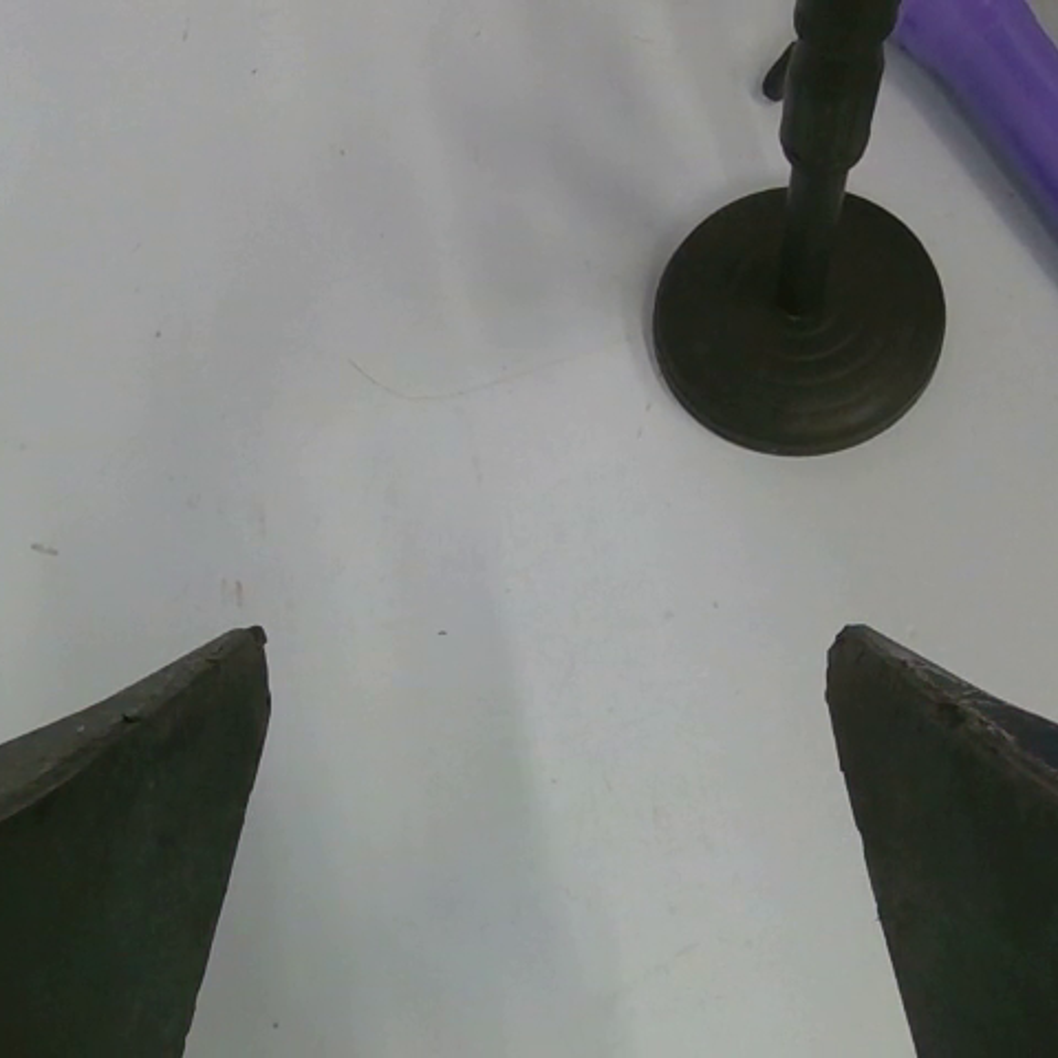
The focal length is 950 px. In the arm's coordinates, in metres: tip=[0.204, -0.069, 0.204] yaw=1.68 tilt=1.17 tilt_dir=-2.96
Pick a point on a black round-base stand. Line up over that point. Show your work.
Black round-base stand: at (801, 303)
Spot straight below the gripper: (649, 741)
Offset right in the image ≈ 0.062 m
Offset up in the image ≈ 0.152 m
Image right, in the arm's axes = (cos(yaw), sin(yaw)) = (cos(1.68), sin(1.68)) = (-0.109, 0.994)
Image up, in the arm's axes = (-sin(yaw), cos(yaw)) = (-0.994, -0.109)
Move = offset right · image right + offset up · image up = 0.062 · (-0.109, 0.994) + 0.152 · (-0.994, -0.109) = (-0.158, 0.045) m
Target = tip + move = (0.204, -0.069) + (-0.158, 0.045) = (0.046, -0.024) m
Distance to move = √((-0.158)² + 0.045²) = 0.164 m
Lined up before the move (within 0.02 m)? 0.164 ≥ 0.02, so no
